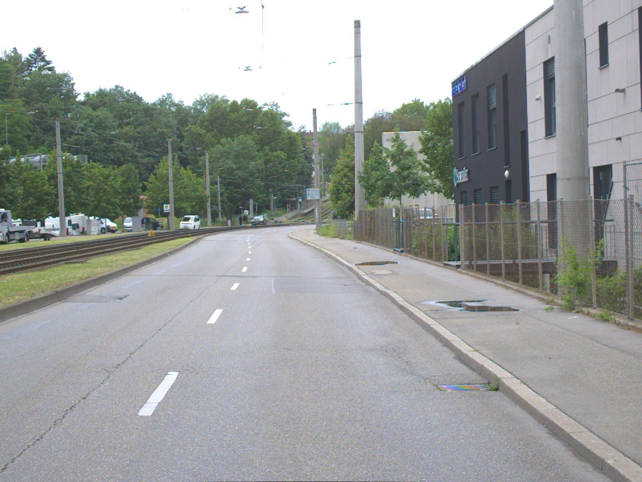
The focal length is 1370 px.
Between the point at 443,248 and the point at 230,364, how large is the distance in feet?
95.3

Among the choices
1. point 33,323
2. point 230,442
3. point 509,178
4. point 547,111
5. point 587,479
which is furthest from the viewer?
point 509,178

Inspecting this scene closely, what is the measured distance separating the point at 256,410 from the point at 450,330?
7313 mm

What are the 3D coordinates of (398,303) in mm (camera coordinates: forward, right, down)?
(24440, 1368, 1100)

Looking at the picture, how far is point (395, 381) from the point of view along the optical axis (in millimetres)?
13196

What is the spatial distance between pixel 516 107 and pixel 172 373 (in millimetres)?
37209

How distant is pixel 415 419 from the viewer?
10.7 meters

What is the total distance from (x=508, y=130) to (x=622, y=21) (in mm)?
19214

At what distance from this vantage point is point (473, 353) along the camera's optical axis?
1539 cm

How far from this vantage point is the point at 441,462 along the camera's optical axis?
8880mm

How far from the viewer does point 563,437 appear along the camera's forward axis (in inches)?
391

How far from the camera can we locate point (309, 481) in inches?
318

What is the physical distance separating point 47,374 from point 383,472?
5.76 metres

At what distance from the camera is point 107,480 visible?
8.14 metres

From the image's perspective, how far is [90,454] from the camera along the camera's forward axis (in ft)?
29.6

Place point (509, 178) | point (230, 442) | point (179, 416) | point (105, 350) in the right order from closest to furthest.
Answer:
point (230, 442)
point (179, 416)
point (105, 350)
point (509, 178)

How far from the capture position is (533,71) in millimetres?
45504

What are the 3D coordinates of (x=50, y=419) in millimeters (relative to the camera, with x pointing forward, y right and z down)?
(10411, -2054, 1348)

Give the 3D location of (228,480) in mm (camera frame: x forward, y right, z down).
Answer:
(8059, -543, 1393)

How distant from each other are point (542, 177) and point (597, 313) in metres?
25.5

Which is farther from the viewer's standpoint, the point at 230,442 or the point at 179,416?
the point at 179,416

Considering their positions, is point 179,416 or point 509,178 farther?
point 509,178

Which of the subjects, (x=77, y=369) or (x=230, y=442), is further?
(x=77, y=369)
